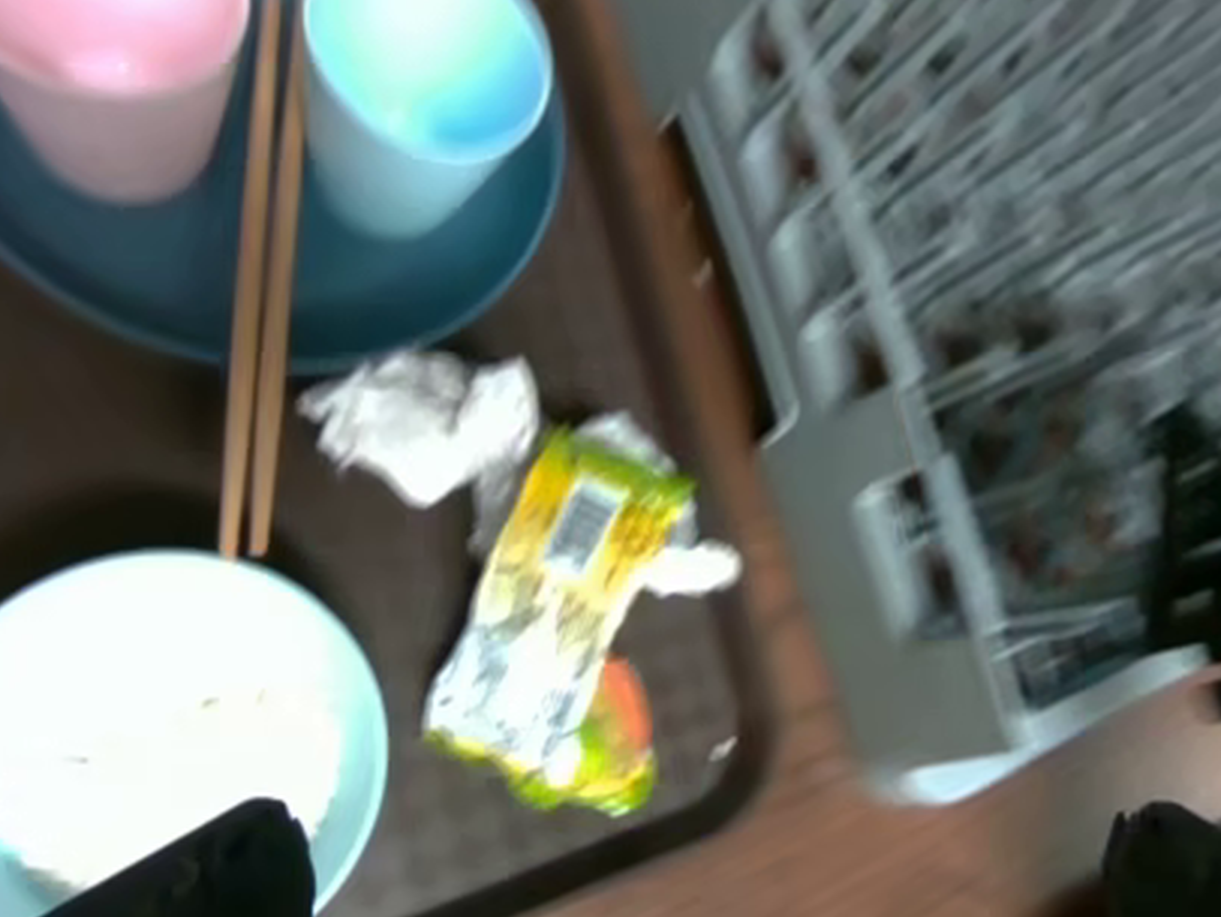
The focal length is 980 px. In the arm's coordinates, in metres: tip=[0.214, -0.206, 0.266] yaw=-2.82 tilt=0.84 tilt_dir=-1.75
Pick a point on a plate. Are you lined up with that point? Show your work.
Plate: at (130, 263)
Going straight down, the gripper lands at: (325, 788)
Error right in the picture ≈ -0.078 m
Error up in the picture ≈ 0.170 m
Picture right, in the arm's axes = (cos(yaw), sin(yaw)) = (cos(-2.82), sin(-2.82)) = (-0.949, -0.316)
Picture up, in the arm's axes = (-sin(yaw), cos(yaw)) = (0.316, -0.949)
Move = error right × picture right + error up × picture up = -0.078 × (-0.949, -0.316) + 0.170 × (0.316, -0.949) = (0.128, -0.137) m
Target = tip + move = (0.214, -0.206) + (0.128, -0.137) = (0.342, -0.343) m
Distance to move = √(0.128² + (-0.137)²) = 0.187 m
Lined up (within 0.02 m)? 0.187 ≥ 0.02, so no
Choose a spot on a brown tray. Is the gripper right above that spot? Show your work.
Brown tray: at (82, 419)
Going straight down, the gripper lands at: (325, 788)
Error right in the picture ≈ -0.084 m
Error up in the picture ≈ 0.114 m
Picture right, in the arm's axes = (cos(yaw), sin(yaw)) = (cos(-2.82), sin(-2.82)) = (-0.949, -0.316)
Picture up, in the arm's axes = (-sin(yaw), cos(yaw)) = (0.316, -0.949)
Move = error right × picture right + error up × picture up = -0.084 × (-0.949, -0.316) + 0.114 × (0.316, -0.949) = (0.116, -0.082) m
Target = tip + move = (0.214, -0.206) + (0.116, -0.082) = (0.330, -0.288) m
Distance to move = √(0.116² + (-0.082)²) = 0.142 m
Lined up (within 0.02 m)? 0.142 ≥ 0.02, so no
